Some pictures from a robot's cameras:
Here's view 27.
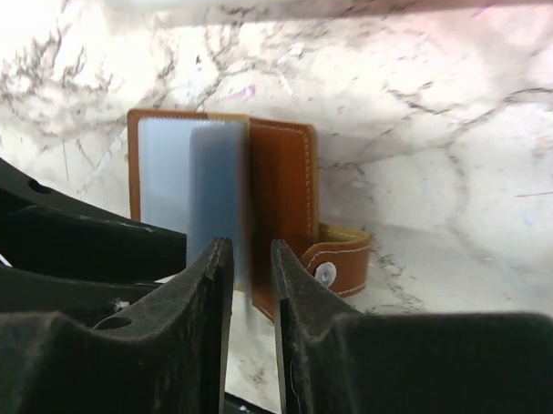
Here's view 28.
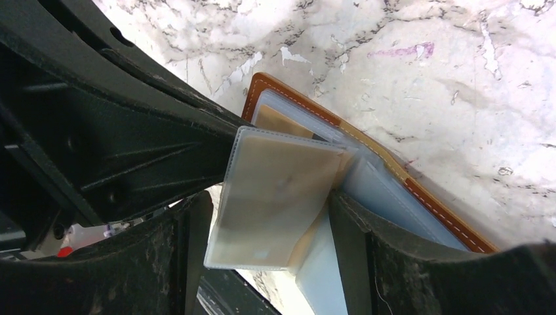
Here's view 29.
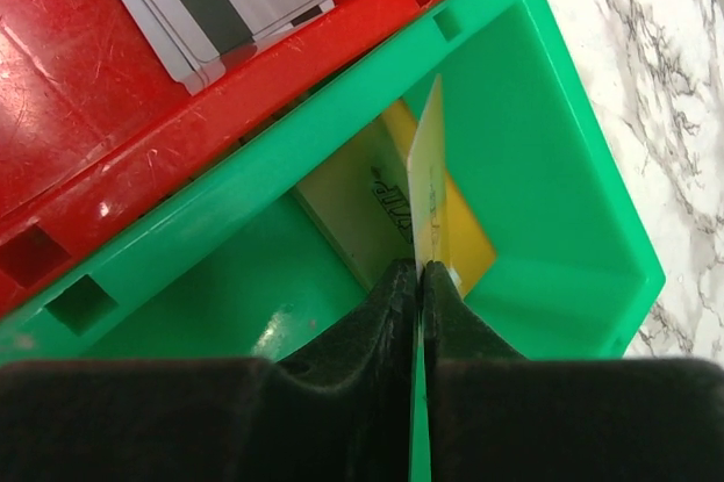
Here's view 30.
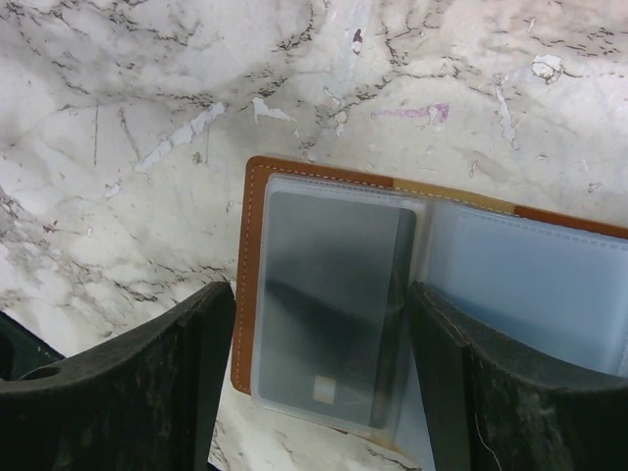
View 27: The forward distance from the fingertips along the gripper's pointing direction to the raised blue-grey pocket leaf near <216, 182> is 3.9 cm.
